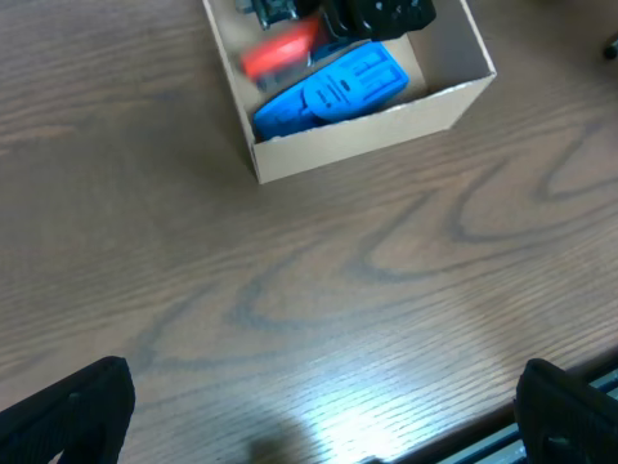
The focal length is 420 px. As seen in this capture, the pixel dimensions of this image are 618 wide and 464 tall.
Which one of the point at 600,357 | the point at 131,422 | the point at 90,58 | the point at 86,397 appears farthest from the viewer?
the point at 90,58

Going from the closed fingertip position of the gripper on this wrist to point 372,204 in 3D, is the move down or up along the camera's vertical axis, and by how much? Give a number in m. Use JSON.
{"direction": "up", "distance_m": 0.059}

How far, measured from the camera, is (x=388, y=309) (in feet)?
1.21

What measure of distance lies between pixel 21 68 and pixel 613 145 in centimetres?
57.8

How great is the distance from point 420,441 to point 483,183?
0.24 metres

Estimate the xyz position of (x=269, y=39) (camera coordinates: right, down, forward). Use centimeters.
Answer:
(-3.8, -18.9, 41.0)

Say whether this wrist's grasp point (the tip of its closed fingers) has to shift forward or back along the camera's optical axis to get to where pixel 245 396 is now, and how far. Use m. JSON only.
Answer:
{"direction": "forward", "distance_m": 0.257}

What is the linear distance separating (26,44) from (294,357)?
0.39 m

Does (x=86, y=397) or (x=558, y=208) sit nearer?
(x=86, y=397)

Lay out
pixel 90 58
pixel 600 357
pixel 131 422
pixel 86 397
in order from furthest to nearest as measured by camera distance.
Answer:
pixel 90 58 → pixel 600 357 → pixel 131 422 → pixel 86 397

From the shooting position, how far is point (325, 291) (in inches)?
14.56

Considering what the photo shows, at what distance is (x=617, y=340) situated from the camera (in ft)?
1.22

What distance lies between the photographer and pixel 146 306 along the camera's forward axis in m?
0.36

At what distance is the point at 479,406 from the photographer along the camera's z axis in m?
0.36

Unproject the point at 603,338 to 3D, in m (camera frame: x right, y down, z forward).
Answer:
(0.269, 0.097, 0.371)

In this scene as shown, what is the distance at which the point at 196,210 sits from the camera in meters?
0.38

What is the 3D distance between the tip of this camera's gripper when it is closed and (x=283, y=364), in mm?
275

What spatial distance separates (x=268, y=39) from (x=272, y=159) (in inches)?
6.19

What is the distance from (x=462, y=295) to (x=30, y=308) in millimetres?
376

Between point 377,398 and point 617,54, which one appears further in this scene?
point 617,54

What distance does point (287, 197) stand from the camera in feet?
1.26

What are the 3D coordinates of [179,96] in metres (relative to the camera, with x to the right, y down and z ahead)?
(-0.122, -0.128, 0.397)

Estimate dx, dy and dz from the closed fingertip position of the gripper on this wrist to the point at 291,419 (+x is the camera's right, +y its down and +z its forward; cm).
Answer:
(-1.6, 12.3, 25.5)

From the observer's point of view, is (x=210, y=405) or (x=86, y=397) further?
(x=210, y=405)

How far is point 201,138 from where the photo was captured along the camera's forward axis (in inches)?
15.38

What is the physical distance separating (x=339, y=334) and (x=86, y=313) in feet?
0.71

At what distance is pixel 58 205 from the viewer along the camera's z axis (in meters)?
0.38
